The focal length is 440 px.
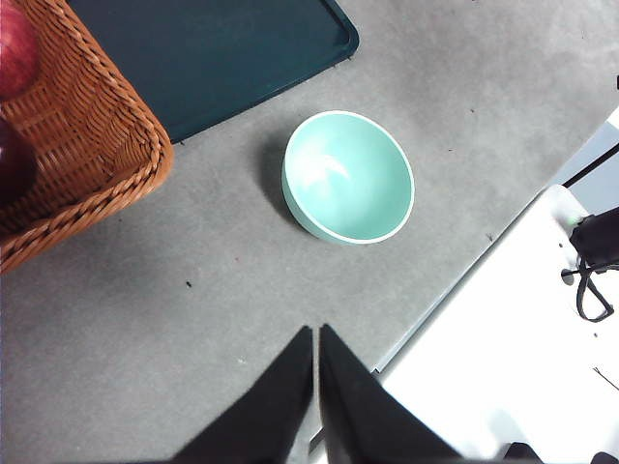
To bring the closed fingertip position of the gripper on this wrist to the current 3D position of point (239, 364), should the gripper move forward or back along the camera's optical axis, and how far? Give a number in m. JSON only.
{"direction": "forward", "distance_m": 0.216}

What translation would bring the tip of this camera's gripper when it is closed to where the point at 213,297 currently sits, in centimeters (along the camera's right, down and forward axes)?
(-8.3, 2.1, 22.3)

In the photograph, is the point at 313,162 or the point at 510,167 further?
the point at 510,167

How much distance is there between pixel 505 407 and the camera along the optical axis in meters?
0.410

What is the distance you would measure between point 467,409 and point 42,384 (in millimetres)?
338

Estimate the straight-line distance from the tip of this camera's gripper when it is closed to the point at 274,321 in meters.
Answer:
0.243

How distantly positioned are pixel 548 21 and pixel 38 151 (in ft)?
2.255

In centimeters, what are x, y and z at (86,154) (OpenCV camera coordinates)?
(-17.5, -6.0, 33.5)

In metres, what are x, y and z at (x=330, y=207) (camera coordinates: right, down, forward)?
(0.013, -0.024, 0.411)

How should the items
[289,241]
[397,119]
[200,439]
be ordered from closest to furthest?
[200,439] < [289,241] < [397,119]

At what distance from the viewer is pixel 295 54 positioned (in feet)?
1.472

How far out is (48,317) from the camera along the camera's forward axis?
0.301 m

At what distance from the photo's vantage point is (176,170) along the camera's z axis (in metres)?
0.367

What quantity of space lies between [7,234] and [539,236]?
0.500 metres

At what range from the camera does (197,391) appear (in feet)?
1.056

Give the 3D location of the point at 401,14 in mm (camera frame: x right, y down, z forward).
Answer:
(103, -264, 534)

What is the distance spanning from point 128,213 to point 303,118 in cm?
18.8

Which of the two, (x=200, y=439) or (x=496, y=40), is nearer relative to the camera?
(x=200, y=439)

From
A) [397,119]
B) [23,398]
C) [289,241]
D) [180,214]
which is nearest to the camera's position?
[23,398]

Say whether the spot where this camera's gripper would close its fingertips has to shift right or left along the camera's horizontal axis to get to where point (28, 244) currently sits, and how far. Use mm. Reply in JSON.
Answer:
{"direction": "left", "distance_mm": 169}

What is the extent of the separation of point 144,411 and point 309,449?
0.126m

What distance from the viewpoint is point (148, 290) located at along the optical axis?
330 millimetres

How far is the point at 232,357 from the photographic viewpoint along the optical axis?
339 millimetres

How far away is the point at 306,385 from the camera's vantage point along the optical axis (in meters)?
0.097

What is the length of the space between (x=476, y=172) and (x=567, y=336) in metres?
0.199

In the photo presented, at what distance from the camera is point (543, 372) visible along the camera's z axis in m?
0.439

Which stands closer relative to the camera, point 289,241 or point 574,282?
point 289,241
